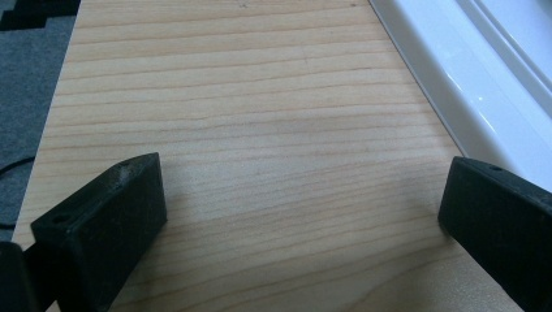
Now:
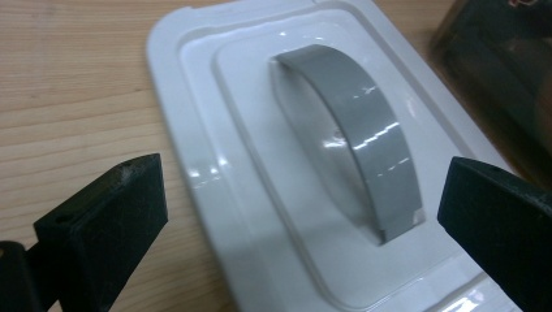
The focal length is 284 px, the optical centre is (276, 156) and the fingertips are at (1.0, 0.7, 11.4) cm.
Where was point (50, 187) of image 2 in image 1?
[276, 97]
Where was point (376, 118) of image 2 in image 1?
out of view
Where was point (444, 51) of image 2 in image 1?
out of view
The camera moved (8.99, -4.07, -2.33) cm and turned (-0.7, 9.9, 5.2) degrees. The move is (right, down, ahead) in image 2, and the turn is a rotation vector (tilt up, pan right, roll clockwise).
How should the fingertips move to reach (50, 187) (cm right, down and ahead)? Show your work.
In image 1: (276, 97)
Lens distortion: small
Corrected for the turn = (276, 97) rotated by (0.7, -9.9, -5.2) degrees = (221, 95)
Disparity in x = 221 - 50 = 171 px
Pixels from centre = 221 - 276 = -55 px
Depth = (focal length × move right - pixels from centre × move ahead) / disparity = (284 × 8.99 - (-55) × (-2.33)) / 171 = (2553.16 - 128.15) / 171 = 2425.01 / 171 = 14.2 cm
Right of the camera ≈ -11.5 cm
Down from the camera ≈ 1.6 cm
Offset = (right, down, depth) - fingertips = (-11.5, 1.6, 14.2) - (1.0, 0.7, 11.4) = (-12.5, 0.9, 2.8) cm
Is that point where the fingertips would close? no
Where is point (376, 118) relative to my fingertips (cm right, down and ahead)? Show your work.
In image 1: out of view, so can't triangulate
Depth ≈ 12.3 cm
Right of the camera = (x - centre x) × depth / focal length = (376 - 276) × 12.3 / 284 = 4.3 cm
Down from the camera = (y - centre y) × depth / focal length = (118 - 156) × 12.3 / 284 = -1.6 cm
Offset = (right, down, depth) - fingertips = (4.3, -1.6, 12.3) - (1.0, 0.7, 11.4) = (3.3, -2.3, 0.9) cm
Is that point where the fingertips would close? no
